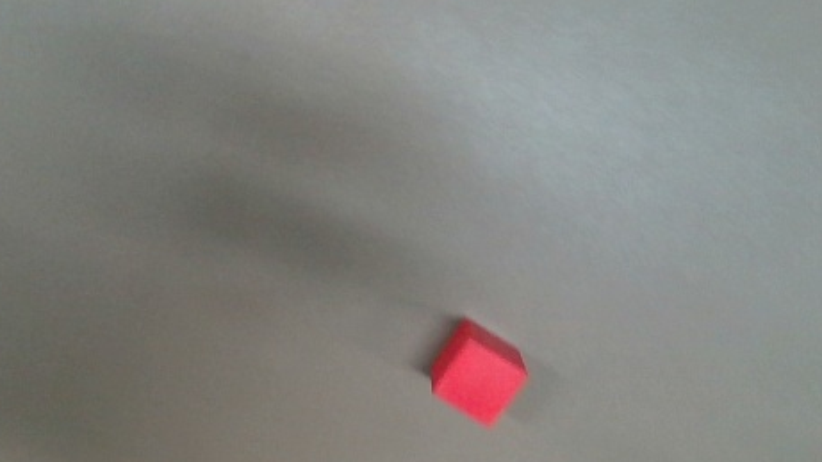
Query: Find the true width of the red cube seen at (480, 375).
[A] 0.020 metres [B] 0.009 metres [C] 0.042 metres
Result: C
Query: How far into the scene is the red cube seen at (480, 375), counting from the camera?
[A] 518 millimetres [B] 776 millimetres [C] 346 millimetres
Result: C
